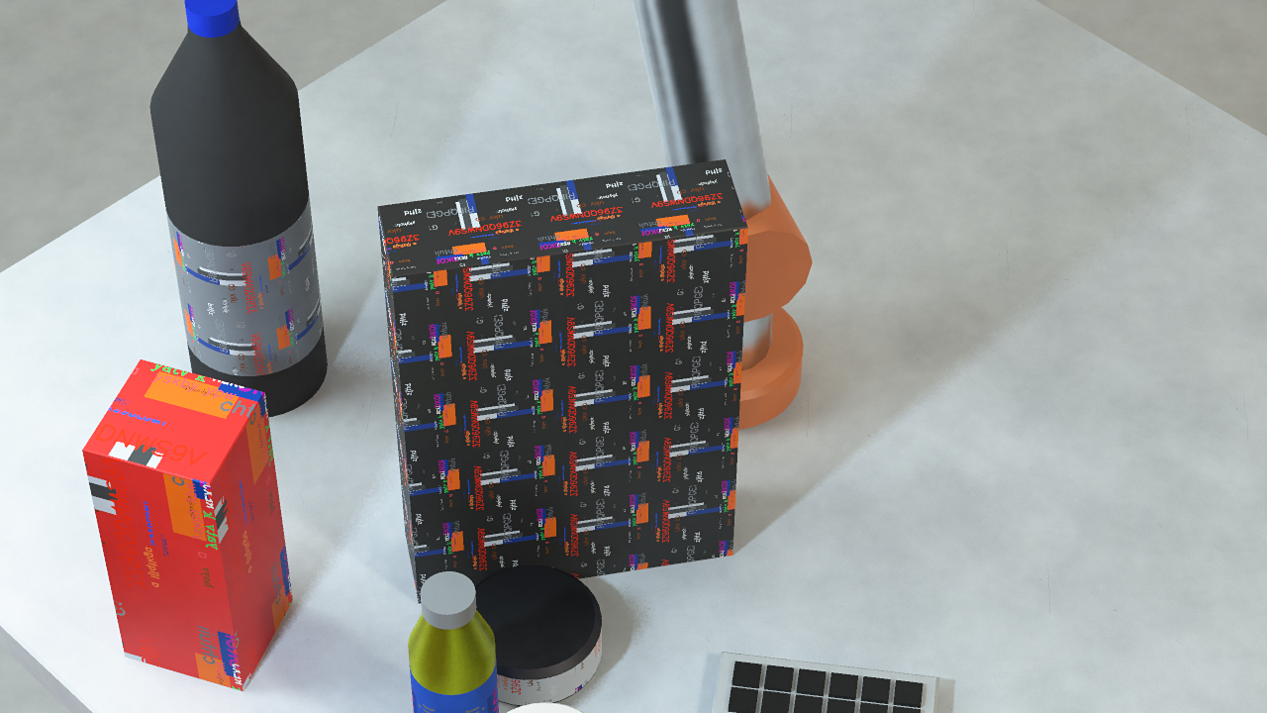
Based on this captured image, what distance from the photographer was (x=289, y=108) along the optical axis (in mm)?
1677

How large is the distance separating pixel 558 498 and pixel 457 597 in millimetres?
156

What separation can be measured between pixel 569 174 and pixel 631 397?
1.287 feet

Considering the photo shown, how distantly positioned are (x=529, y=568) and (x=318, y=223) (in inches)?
14.51

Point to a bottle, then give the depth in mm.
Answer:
[451,651], 1550 mm

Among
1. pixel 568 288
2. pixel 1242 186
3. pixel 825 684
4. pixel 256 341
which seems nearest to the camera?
pixel 568 288

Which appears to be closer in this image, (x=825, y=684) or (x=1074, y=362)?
(x=825, y=684)

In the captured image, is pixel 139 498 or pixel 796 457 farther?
pixel 796 457

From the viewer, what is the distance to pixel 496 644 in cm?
165.9

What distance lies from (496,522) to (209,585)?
178 millimetres

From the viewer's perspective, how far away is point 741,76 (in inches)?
64.45

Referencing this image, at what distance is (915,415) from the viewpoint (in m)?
1.832

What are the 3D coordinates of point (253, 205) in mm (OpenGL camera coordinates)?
(-227, 90, -1694)

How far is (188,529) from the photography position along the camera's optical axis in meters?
1.578

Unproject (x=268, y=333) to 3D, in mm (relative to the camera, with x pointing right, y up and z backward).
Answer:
(-228, 15, -1774)

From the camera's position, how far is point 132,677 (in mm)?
1685

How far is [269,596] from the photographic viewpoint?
1.681 metres

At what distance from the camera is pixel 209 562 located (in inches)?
62.76
